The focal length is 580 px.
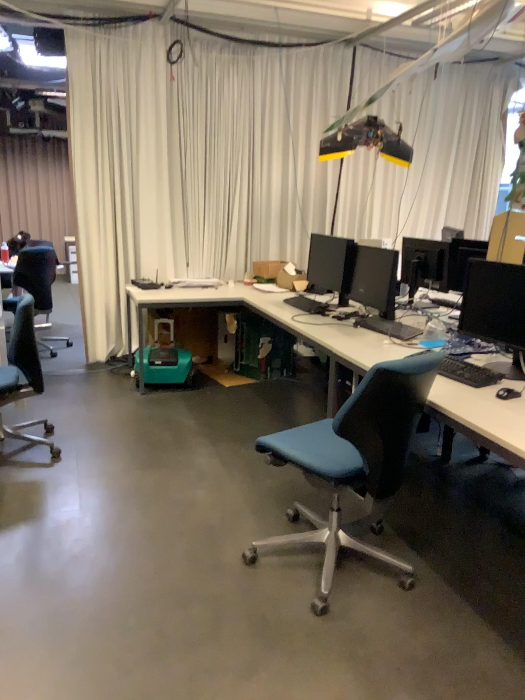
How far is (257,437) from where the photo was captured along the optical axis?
291cm

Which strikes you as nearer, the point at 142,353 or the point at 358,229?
the point at 142,353

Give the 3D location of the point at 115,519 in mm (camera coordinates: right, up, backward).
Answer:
(-685, -790, -2664)

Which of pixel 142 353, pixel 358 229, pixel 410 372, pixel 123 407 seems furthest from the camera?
pixel 358 229

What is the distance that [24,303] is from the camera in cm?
314

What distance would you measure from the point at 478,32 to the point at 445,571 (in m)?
3.18

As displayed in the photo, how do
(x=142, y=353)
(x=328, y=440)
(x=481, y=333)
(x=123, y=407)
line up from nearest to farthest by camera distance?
(x=328, y=440), (x=481, y=333), (x=123, y=407), (x=142, y=353)

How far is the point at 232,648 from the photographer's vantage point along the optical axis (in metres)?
1.92

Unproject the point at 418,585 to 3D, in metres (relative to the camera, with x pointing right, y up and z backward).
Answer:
(0.61, -0.93, -2.28)

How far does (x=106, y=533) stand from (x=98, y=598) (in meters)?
0.43

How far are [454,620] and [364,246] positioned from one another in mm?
2353

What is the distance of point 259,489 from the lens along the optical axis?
301 cm

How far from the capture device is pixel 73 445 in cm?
342

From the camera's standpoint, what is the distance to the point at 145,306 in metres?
4.72

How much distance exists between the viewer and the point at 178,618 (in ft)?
6.76

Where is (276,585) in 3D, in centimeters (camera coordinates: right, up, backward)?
(5, -92, -225)

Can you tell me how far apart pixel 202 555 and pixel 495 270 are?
1.80 m

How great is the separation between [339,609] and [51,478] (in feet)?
5.48

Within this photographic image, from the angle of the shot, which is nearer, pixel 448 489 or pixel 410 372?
pixel 410 372

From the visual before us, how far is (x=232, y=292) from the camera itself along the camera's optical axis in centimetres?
454

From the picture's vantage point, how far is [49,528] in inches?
102

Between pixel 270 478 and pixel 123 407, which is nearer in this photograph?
pixel 270 478

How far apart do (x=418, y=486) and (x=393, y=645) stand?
1.19 metres
